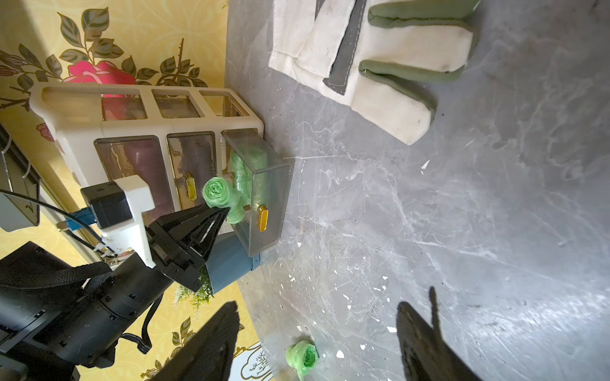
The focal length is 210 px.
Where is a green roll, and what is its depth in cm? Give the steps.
Location: (301, 353)
Opposite edges: (291, 367), (316, 348)
Span in the image = sqrt((316 - 291)^2 + (367 - 348)^2) = 31 px
Real span: about 6.3 cm
Depth = focal length * real span / span in the image = 210 * 6.3 / 31 = 42.7 cm
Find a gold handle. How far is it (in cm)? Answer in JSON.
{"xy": [263, 213], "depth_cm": 34.1}
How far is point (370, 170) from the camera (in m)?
0.23
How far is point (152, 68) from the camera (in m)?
0.46
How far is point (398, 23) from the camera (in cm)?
16.7
